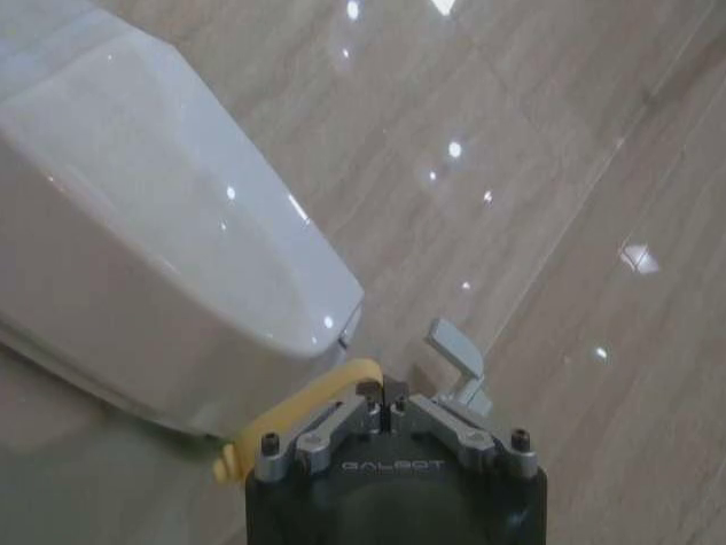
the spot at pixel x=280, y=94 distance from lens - 86.4 cm
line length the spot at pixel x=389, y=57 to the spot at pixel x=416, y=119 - 13.7 cm
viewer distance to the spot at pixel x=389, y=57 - 93.4 cm
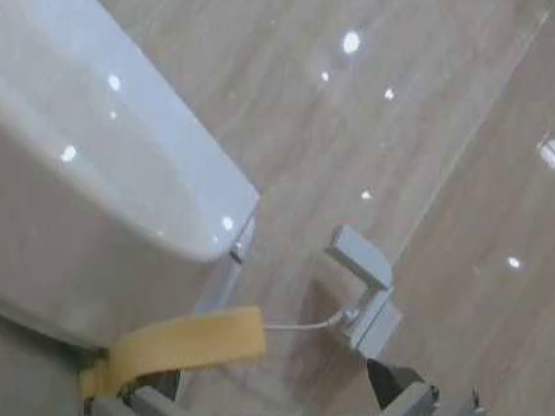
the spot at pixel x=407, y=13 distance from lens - 98.2 cm
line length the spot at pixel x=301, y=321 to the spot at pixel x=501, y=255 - 37.2 cm
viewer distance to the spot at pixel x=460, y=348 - 56.3 cm
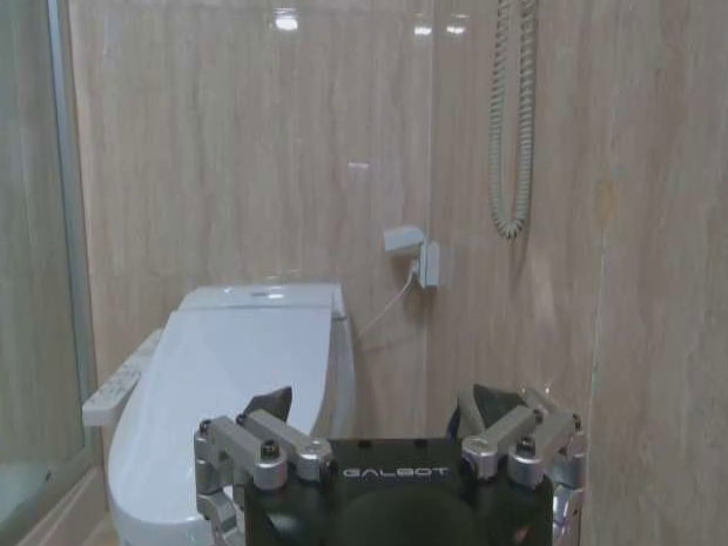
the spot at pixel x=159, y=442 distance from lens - 63.7 cm
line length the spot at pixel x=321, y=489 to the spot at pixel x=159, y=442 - 63.1 cm
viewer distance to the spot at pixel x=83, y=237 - 116.6 cm
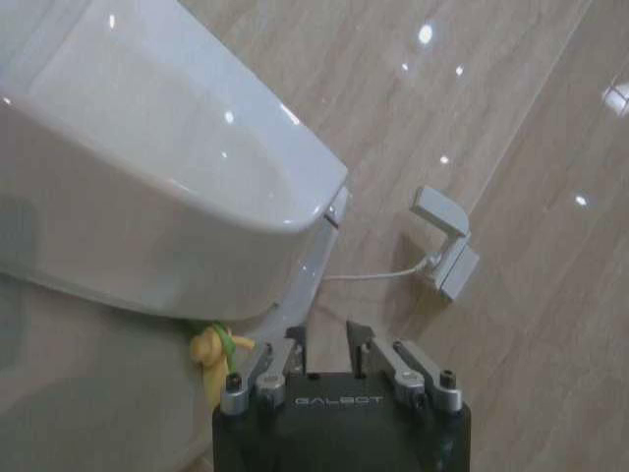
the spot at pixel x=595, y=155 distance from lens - 51.1 cm
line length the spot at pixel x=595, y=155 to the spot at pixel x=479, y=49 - 40.8 cm
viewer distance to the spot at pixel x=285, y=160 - 31.5 cm
